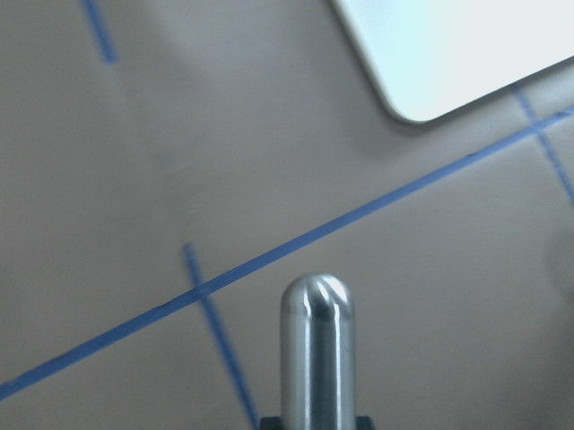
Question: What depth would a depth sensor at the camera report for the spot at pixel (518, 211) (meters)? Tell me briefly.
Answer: Its depth is about 0.441 m.

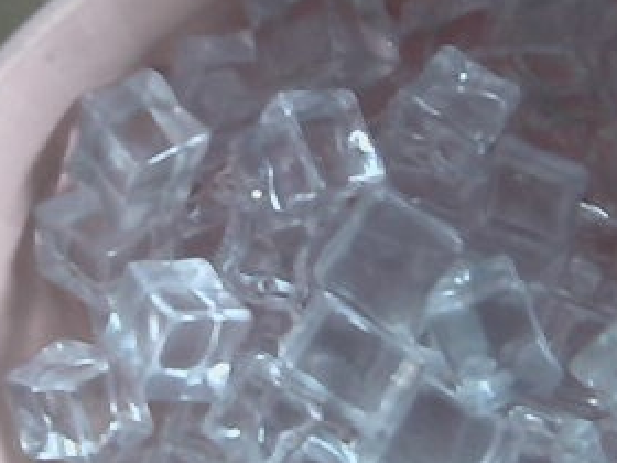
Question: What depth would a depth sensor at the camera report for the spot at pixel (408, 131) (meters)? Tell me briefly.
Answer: Its depth is about 0.207 m.

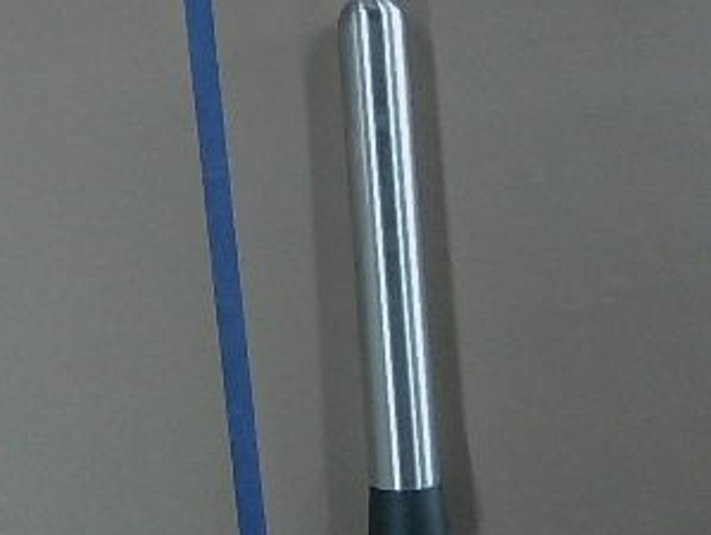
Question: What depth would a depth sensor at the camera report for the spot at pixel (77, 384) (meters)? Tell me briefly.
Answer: Its depth is about 0.399 m.

